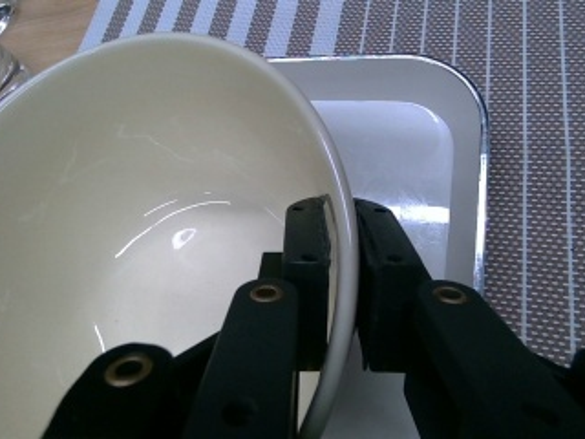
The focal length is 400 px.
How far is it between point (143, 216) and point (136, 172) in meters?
0.019

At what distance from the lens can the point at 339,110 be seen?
0.160 meters

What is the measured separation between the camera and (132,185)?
0.124 meters

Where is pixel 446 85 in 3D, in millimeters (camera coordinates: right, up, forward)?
(54, 47, 137)

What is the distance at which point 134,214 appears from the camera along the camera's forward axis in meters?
0.131

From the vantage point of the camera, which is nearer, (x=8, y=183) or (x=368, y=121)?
(x=8, y=183)

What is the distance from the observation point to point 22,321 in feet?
0.353

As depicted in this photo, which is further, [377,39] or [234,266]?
[377,39]

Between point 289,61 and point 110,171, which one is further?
point 289,61

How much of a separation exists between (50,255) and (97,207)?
0.73 inches

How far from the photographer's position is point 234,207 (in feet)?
0.447

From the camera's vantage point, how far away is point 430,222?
0.134 metres

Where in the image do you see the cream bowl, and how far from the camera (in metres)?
(127, 227), 0.132 metres

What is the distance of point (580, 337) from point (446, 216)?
0.169 ft

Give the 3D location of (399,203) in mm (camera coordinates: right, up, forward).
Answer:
(38, 6, 140)

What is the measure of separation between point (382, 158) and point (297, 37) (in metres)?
0.078

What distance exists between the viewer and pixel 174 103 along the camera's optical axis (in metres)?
0.101

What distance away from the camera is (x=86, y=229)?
0.402 ft
